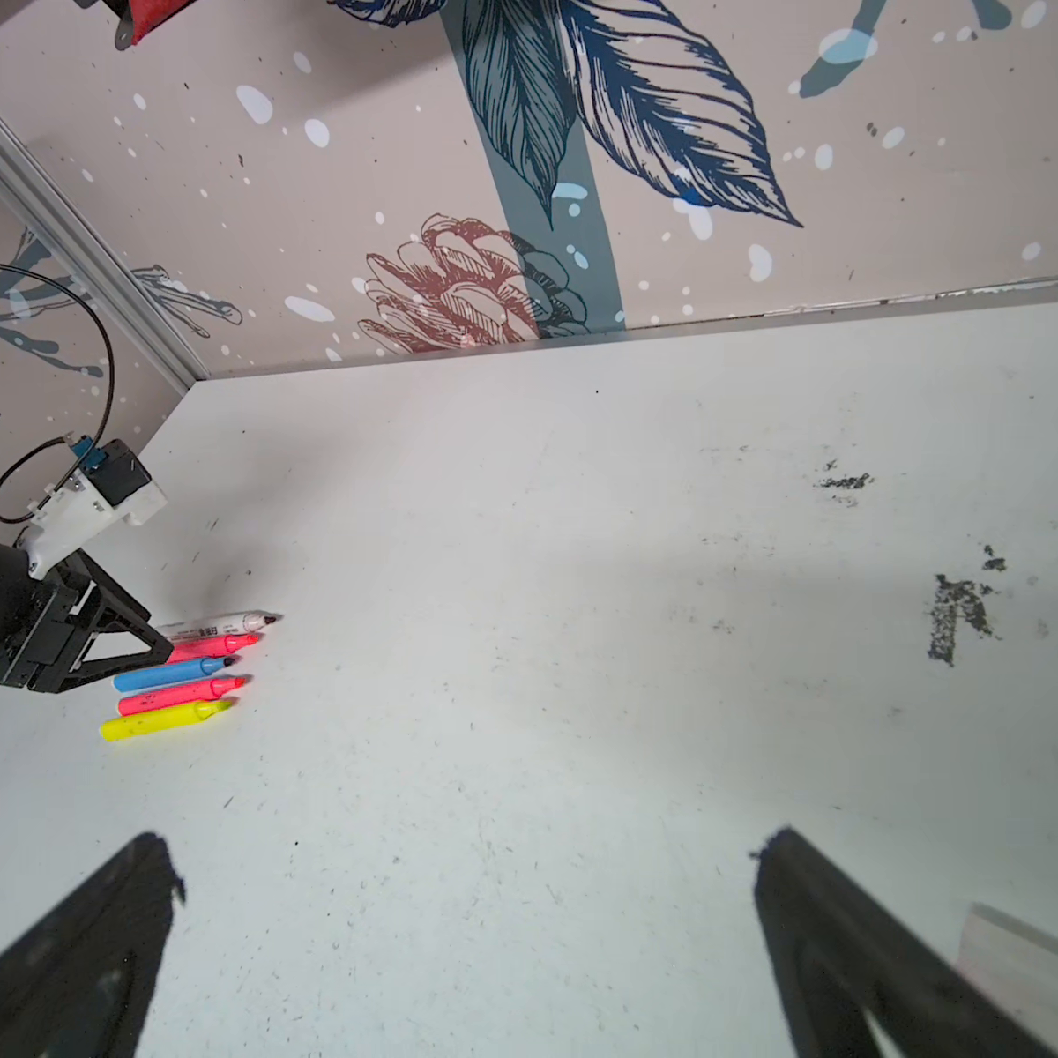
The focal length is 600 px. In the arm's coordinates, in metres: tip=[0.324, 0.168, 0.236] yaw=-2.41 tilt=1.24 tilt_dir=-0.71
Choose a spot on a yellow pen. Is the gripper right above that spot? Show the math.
Yellow pen: at (184, 714)
Going straight down, the gripper lands at: (658, 1012)
Gap right in the picture ≈ -0.308 m
Gap up in the picture ≈ 0.177 m
Picture right, in the arm's axes = (cos(yaw), sin(yaw)) = (cos(-2.41), sin(-2.41)) = (-0.744, -0.668)
Picture up, in the arm's axes = (-sin(yaw), cos(yaw)) = (0.668, -0.744)
Move = gap right × picture right + gap up × picture up = -0.308 × (-0.744, -0.668) + 0.177 × (0.668, -0.744) = (0.347, 0.074) m
New position = tip + move = (0.324, 0.168) + (0.347, 0.074) = (0.671, 0.242) m
Distance to move = √(0.347² + 0.074²) = 0.355 m
Lined up (within 0.02 m)? 0.355 ≥ 0.02, so no
